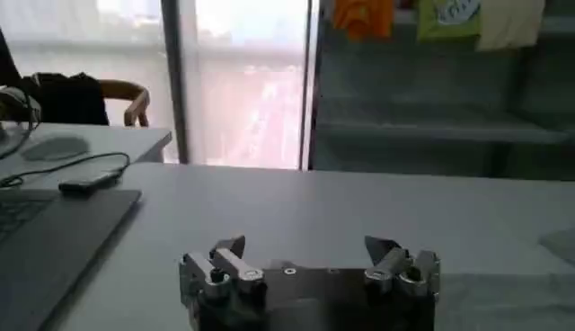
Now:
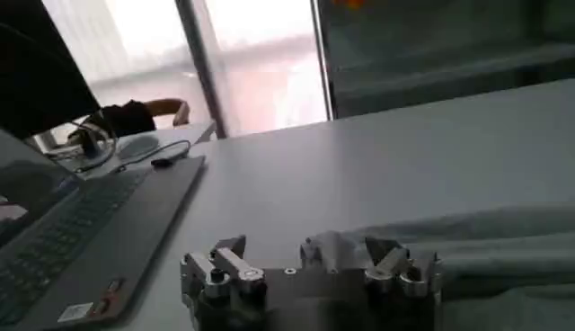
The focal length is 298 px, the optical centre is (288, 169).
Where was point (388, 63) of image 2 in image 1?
[373, 103]
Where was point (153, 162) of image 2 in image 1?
[61, 186]
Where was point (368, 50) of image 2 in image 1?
[356, 85]
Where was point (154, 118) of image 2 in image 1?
[106, 100]
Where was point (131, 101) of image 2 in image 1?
[82, 74]
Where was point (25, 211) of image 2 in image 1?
out of view
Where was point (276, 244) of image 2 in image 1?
out of view
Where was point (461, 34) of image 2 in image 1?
[447, 92]
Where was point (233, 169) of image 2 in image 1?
[174, 223]
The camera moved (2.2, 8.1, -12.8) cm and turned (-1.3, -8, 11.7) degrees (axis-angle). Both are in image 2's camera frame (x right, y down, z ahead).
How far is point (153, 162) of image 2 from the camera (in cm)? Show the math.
Match in image 1: (61, 186)
Lens distortion: small
Without the rotation = (61, 186) rotated by (1.3, 8, -11.7) degrees = (128, 216)
Parallax in y = 216 - 162 = 54 px
Pixels from centre = 216 - 169 = 47 px
Depth = (focal length * move down - pixels from centre * move ahead) / parallax = (298 * 8.1 - 47 * (-12.8)) / 54 = (2413.8 - (-601.6)) / 54 = 3015.4 / 54 = 55.8 cm
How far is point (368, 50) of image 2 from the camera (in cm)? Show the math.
Match in image 1: (356, 85)
Lens distortion: small
Without the rotation = (356, 85) rotated by (1.3, 8, -11.7) degrees = (381, 57)
Parallax in x = 381 - 368 = 13 px
Pixels from centre = 381 - 288 = 93 px
Depth = (focal length * move right - pixels from centre * move ahead) / parallax = (298 * 2.2 - 93 * (-12.8)) / 13 = (655.6 - (-1190.4)) / 13 = 1846 / 13 = 142.0 cm
